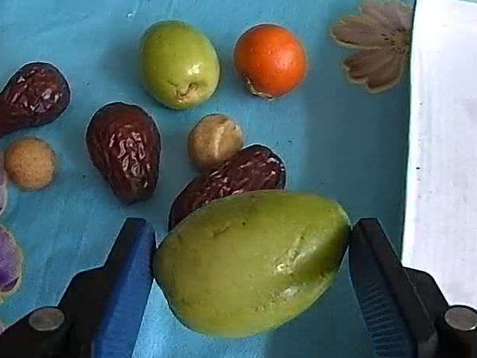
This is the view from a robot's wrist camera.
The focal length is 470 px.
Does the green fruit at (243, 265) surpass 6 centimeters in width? no
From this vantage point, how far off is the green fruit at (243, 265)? I'd estimate 10.9 centimeters.
